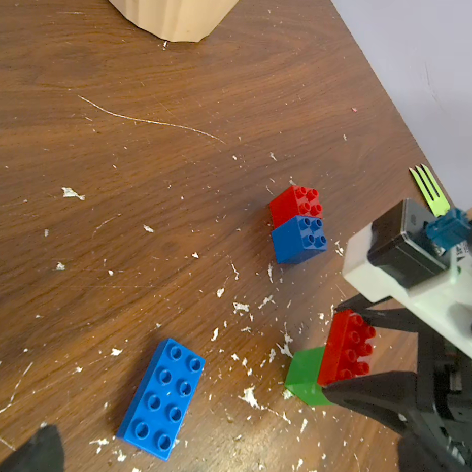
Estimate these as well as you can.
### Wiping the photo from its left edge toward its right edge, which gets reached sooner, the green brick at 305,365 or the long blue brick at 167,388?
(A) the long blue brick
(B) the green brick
A

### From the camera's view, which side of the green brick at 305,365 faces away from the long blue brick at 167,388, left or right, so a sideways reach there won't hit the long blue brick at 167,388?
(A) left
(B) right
B

